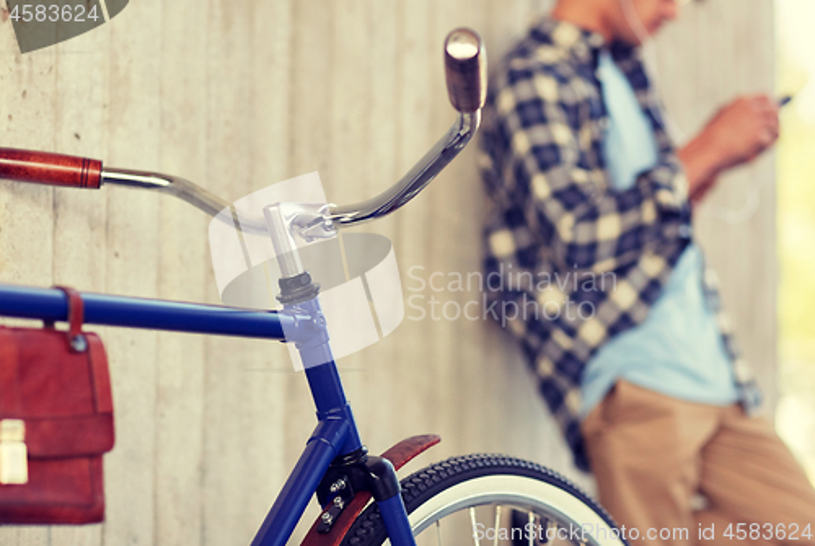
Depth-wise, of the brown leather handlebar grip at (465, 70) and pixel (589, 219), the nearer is the brown leather handlebar grip at (465, 70).
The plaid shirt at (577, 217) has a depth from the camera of one hundred forty-two centimetres.
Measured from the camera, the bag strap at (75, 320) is eighty-seven centimetres away.
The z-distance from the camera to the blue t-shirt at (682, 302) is one hundred fifty-one centimetres.
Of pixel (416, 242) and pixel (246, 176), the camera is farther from pixel (416, 242).
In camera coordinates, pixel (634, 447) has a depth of one hundred forty-six centimetres.
